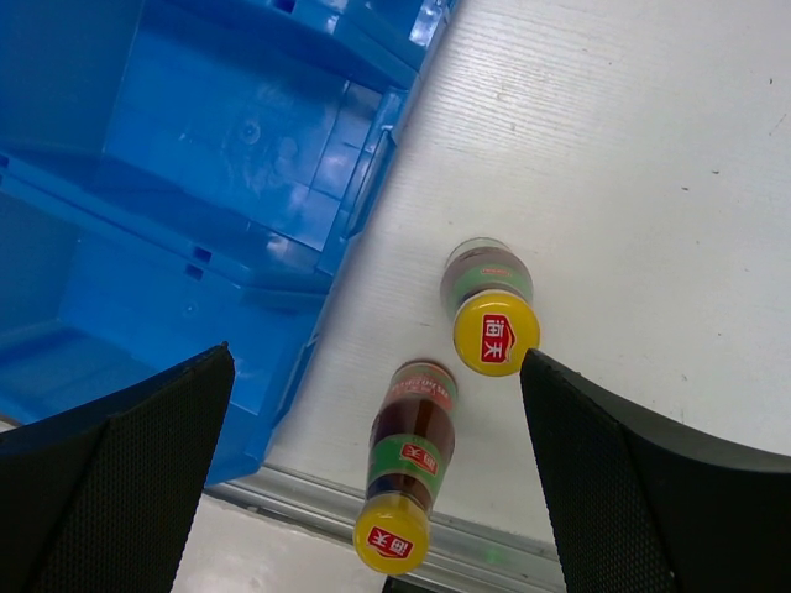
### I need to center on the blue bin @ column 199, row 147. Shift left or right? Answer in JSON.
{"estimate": "left"}

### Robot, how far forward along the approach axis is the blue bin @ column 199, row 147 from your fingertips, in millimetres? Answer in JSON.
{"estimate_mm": 251}

